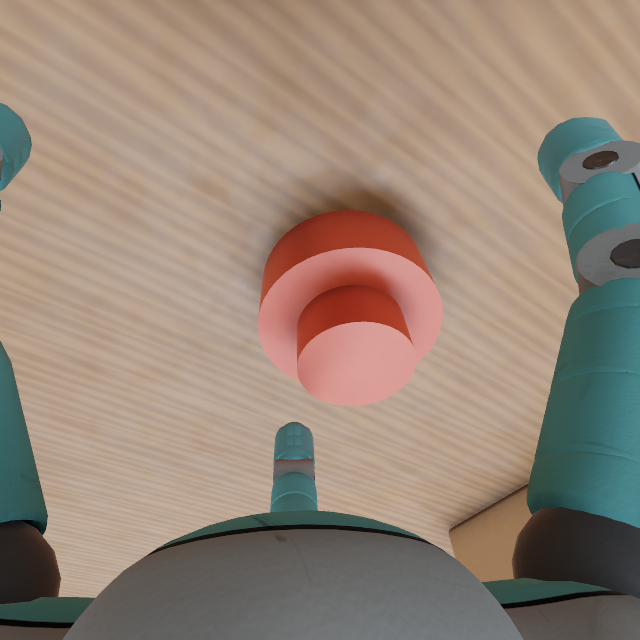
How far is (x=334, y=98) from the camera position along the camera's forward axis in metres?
0.224

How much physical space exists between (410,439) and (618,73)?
1.127ft

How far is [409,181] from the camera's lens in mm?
256

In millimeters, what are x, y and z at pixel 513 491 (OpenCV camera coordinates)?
(246, 218, 516)

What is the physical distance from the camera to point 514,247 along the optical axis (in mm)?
290

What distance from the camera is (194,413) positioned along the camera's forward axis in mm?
389

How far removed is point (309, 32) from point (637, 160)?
17.0 cm

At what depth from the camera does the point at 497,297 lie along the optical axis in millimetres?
318

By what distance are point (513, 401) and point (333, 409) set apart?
178 mm

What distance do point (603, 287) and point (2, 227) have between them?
32.3cm

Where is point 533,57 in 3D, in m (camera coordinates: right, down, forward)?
(0.114, -0.140, 0.216)

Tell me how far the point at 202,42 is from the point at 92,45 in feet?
0.180

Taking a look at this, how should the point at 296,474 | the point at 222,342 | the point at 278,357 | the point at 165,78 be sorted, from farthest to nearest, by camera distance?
the point at 222,342 > the point at 278,357 > the point at 165,78 > the point at 296,474

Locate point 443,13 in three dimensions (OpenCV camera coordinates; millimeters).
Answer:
(62, -153, 203)

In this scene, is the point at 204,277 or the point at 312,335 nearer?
the point at 312,335

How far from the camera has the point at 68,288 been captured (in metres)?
0.294

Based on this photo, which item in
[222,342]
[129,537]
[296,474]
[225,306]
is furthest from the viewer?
[129,537]

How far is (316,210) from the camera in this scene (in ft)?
0.870

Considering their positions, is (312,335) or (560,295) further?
(560,295)

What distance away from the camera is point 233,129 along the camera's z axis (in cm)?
23.2

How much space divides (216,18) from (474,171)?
167 millimetres

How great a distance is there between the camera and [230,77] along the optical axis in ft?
0.708
